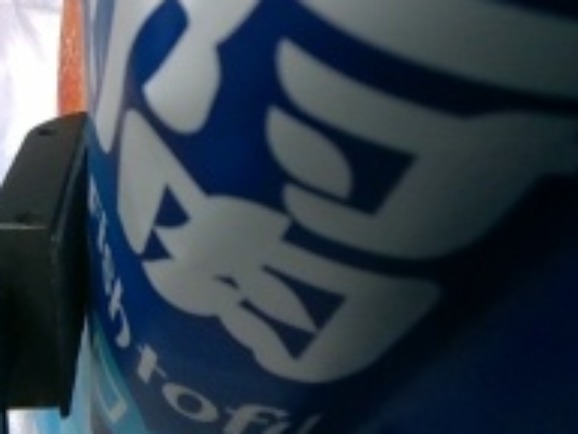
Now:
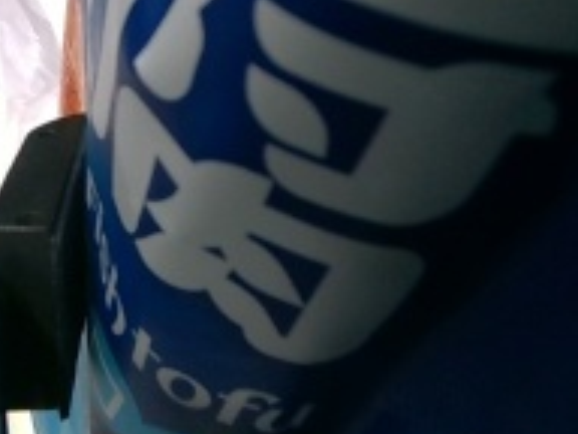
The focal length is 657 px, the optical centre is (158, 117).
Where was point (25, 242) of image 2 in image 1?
on the gripper
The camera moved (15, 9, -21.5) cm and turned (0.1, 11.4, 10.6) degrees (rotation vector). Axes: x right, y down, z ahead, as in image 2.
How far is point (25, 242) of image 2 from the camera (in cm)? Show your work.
Same point in image 1: it moves with the camera, so can't triangulate
Estimated depth ≈ 7.6 cm
